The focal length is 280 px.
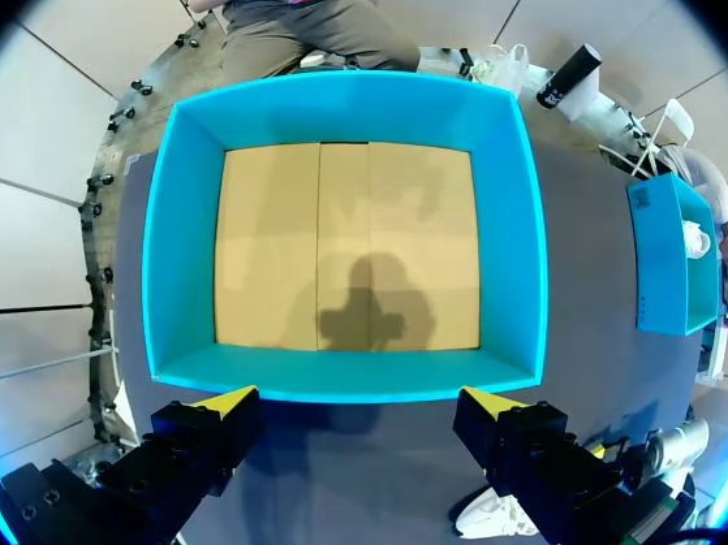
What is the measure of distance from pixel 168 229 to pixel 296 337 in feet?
0.662

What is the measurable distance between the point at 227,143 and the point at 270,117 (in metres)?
0.093

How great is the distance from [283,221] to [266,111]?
0.144 metres

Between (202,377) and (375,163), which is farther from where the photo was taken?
(375,163)

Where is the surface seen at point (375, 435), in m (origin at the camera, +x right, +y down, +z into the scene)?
(0.017, 0.224, 0.332)

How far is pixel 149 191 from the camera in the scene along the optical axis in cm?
34.5

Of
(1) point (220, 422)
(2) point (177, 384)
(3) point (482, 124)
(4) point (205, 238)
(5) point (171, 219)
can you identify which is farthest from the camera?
(4) point (205, 238)

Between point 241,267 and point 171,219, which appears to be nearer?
point 171,219

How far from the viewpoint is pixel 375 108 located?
271mm

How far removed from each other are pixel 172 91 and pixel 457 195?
1921mm

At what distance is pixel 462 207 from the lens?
1.136ft

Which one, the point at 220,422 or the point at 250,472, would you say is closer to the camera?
the point at 220,422

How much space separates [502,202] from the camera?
0.905 ft

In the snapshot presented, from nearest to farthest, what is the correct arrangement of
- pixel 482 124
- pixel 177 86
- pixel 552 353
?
1. pixel 482 124
2. pixel 552 353
3. pixel 177 86

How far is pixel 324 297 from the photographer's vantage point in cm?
33.7

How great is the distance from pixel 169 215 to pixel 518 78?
5.382 ft

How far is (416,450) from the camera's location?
0.332 metres

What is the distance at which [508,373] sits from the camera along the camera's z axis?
0.735ft

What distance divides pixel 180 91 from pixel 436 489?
7.020ft

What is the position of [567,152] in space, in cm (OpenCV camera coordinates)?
(36.7, -22.3, 36.3)

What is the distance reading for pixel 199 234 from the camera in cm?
30.1

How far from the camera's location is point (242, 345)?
1.090 ft

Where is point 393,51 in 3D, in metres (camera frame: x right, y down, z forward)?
(0.092, -0.676, 0.634)
